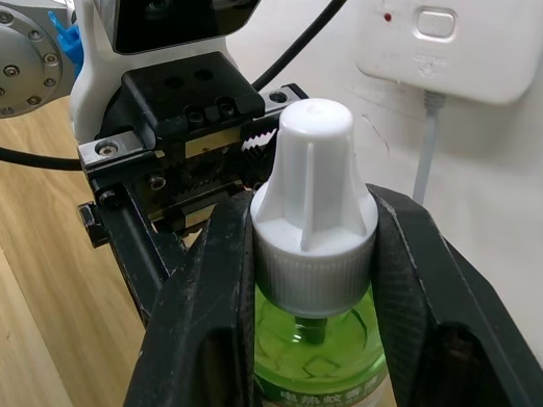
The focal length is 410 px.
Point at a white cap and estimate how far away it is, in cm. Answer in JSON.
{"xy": [313, 211], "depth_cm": 7.3}
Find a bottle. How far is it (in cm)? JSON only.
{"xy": [318, 346], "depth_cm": 9.1}
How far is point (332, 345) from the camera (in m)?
0.092
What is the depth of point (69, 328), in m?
0.300
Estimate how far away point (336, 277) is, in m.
0.078
